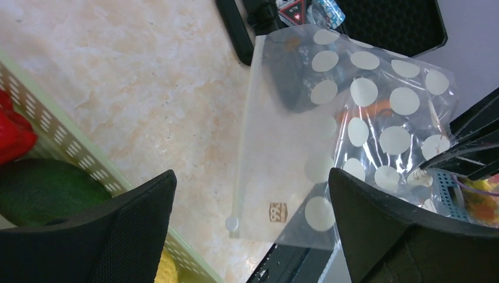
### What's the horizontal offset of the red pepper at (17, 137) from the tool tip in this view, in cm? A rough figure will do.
17 cm to the left

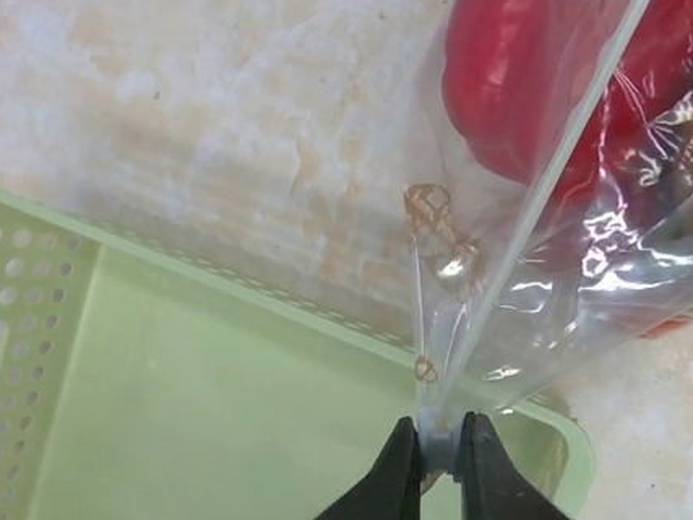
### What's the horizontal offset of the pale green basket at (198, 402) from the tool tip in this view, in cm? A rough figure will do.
13 cm to the left

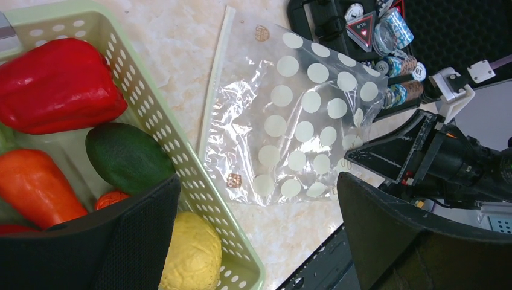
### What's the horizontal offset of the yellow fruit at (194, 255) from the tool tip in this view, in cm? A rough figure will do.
6 cm to the left

